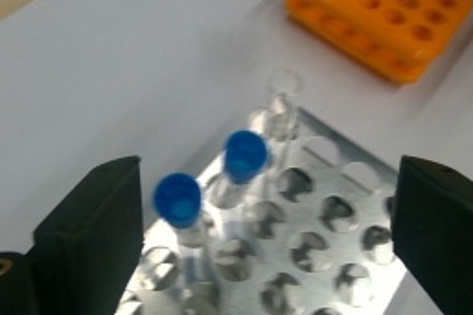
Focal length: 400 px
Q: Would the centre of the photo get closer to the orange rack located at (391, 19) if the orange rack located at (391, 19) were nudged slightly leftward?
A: Yes
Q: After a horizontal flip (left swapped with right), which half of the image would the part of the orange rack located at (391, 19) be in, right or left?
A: Left
